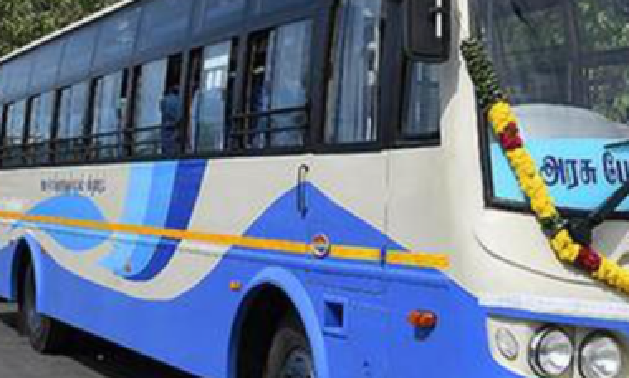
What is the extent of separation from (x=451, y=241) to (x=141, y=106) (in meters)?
4.44

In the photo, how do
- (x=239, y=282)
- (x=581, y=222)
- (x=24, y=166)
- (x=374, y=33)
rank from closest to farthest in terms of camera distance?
(x=581, y=222)
(x=374, y=33)
(x=239, y=282)
(x=24, y=166)

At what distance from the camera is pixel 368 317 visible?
5.45 metres

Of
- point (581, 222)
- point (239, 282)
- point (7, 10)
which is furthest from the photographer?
point (7, 10)

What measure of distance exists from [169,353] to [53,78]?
4330 mm

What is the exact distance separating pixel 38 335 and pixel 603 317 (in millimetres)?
7894

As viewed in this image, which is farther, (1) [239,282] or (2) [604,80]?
(1) [239,282]

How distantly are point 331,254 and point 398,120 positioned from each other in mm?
846

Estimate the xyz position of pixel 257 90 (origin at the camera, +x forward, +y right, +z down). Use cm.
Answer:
(686, -32, -56)

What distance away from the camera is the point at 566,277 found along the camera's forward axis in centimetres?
457

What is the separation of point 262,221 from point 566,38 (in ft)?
7.23

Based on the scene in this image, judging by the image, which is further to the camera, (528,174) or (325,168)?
(325,168)

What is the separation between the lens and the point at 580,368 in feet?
15.0

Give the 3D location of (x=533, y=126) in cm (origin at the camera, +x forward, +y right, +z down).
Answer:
(482, 89, -25)

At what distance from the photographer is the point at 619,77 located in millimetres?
5081

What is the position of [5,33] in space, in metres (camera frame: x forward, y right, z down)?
(34.11, -8.63, -4.35)

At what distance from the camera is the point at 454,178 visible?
483cm

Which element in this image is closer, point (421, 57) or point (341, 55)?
point (421, 57)

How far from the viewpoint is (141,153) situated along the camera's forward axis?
8.62m

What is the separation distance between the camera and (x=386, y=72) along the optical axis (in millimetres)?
5413

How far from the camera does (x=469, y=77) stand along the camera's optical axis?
4830mm

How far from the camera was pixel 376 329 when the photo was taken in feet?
17.6

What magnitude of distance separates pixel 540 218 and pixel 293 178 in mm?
1934
